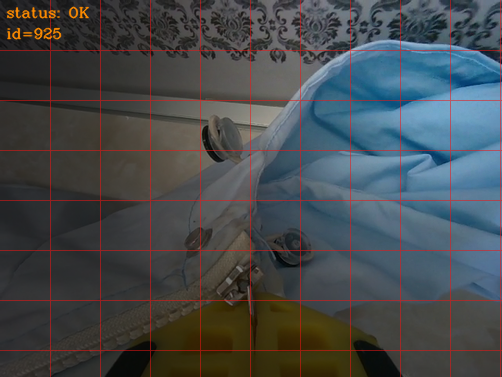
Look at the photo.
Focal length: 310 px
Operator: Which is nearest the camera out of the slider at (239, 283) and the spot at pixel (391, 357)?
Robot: slider at (239, 283)
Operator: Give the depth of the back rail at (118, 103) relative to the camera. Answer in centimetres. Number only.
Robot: 32.4
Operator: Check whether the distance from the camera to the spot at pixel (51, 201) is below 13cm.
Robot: No.
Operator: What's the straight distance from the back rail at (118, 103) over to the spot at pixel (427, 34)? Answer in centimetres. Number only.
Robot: 28.4
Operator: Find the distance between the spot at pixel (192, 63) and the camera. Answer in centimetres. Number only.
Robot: 27.0
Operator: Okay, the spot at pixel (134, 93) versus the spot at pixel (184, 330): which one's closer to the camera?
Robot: spot at pixel (184, 330)
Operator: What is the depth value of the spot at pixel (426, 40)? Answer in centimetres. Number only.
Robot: 18.9
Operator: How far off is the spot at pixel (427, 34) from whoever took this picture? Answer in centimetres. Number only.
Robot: 18.5
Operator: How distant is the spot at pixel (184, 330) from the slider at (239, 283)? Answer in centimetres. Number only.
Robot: 2.0
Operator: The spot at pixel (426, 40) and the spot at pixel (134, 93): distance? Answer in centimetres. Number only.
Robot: 28.2
